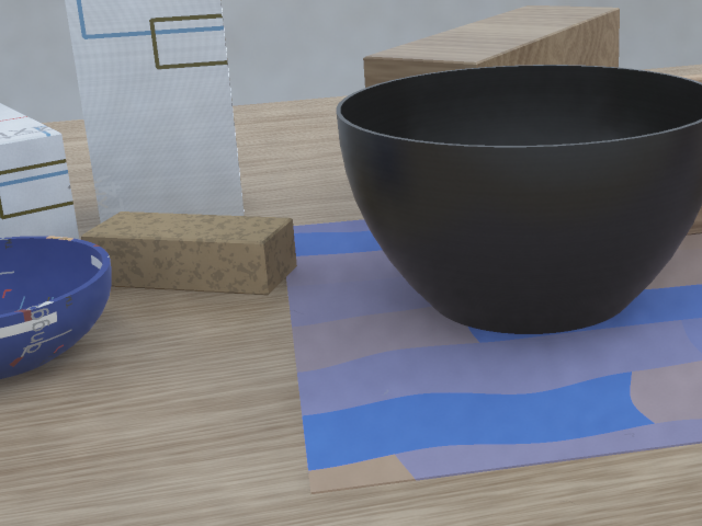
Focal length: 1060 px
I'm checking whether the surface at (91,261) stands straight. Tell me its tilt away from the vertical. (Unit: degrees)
7 deg
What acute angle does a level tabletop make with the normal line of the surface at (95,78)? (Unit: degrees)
0 deg
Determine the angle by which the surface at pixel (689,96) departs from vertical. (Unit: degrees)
2 deg
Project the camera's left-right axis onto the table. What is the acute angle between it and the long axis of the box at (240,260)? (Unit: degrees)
18 deg
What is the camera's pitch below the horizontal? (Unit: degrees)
20 deg
